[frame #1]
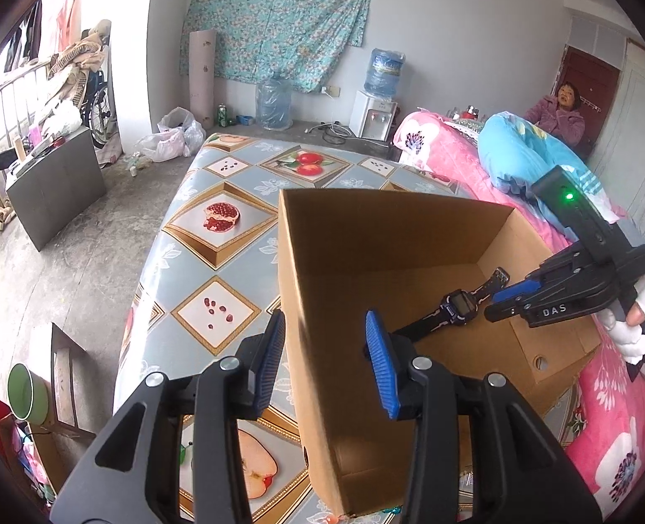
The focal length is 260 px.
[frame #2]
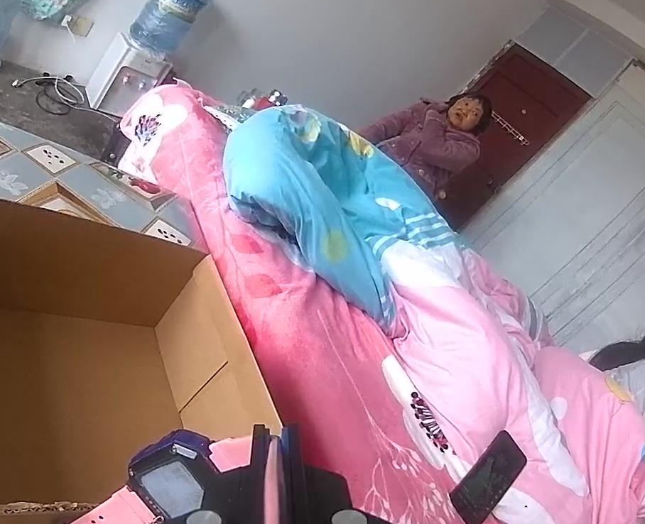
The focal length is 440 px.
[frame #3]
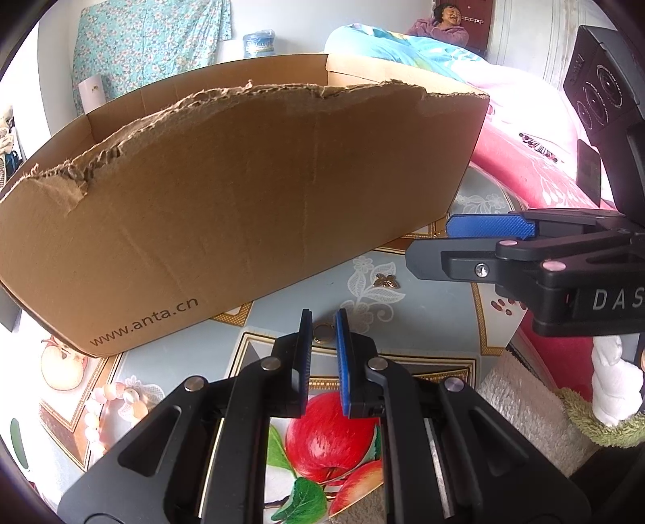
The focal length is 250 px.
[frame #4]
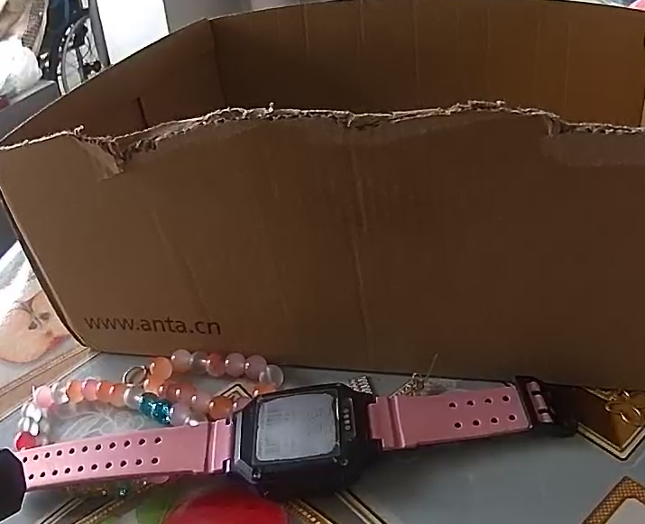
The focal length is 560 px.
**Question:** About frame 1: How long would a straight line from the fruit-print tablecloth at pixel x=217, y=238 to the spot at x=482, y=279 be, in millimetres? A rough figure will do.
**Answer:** 371 millimetres

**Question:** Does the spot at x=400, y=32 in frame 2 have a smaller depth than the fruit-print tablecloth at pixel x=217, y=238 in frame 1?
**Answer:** nope

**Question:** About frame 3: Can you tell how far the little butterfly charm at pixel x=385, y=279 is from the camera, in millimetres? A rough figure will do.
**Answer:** 154 millimetres

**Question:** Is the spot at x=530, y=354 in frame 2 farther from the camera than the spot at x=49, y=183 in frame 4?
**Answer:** yep

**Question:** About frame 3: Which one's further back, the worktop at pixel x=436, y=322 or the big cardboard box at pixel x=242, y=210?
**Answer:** the worktop

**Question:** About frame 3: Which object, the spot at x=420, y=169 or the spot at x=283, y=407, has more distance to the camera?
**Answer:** the spot at x=420, y=169

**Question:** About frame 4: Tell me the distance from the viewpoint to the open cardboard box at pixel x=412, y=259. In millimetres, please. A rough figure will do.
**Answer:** 185 millimetres

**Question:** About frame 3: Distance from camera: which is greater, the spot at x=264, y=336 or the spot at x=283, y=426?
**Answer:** the spot at x=264, y=336

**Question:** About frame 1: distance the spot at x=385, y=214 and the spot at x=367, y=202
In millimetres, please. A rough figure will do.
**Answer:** 22 millimetres

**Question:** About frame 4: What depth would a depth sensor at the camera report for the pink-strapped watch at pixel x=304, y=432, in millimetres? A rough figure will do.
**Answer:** 184 millimetres

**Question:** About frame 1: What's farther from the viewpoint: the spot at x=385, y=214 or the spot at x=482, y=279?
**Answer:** the spot at x=482, y=279

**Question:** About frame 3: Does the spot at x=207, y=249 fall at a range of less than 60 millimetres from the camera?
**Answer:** nope

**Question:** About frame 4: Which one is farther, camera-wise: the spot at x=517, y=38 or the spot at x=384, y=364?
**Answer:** the spot at x=517, y=38

